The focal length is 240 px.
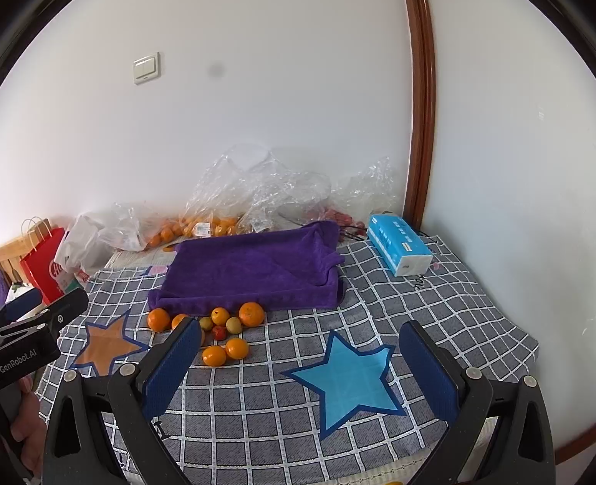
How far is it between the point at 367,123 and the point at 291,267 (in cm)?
46.9

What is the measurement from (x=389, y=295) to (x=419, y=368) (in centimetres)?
34.2

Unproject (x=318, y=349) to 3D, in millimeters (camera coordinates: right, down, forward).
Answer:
(31, 160, 328)

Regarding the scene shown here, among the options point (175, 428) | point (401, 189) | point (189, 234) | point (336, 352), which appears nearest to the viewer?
point (175, 428)

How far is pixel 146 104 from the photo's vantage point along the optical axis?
494mm

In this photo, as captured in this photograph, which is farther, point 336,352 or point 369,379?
point 336,352

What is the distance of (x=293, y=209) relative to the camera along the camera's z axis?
1.888 ft

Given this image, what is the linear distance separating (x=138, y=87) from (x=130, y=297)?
0.583 metres

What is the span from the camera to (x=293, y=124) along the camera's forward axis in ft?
1.955

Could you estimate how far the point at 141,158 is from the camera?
573 millimetres

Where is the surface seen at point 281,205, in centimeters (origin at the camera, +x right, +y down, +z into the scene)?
(-3.9, -8.9, 56.9)

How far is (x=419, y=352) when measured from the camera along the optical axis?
84 mm

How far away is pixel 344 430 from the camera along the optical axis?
22.0 cm

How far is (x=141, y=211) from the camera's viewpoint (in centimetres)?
49.6

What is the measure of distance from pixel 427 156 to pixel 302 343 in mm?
634

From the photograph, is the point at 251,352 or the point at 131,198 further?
the point at 131,198

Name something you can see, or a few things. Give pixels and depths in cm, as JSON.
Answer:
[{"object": "purple towel", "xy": [253, 268], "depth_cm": 49.2}]

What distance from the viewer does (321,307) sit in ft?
1.296
